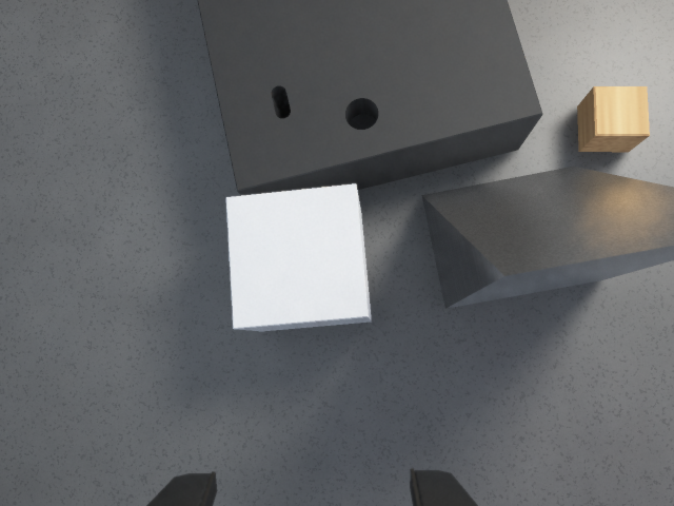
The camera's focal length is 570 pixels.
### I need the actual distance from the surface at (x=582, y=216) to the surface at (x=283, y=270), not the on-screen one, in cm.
11.0 centimetres

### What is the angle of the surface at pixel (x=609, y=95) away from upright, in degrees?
90°

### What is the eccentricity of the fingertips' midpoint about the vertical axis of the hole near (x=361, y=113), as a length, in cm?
12.2 centimetres

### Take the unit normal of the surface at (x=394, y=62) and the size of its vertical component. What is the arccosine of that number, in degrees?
0°

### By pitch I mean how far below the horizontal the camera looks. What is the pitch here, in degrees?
80°

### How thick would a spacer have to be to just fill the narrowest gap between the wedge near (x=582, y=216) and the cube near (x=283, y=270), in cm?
3.1 centimetres

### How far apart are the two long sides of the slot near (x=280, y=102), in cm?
0.7 centimetres

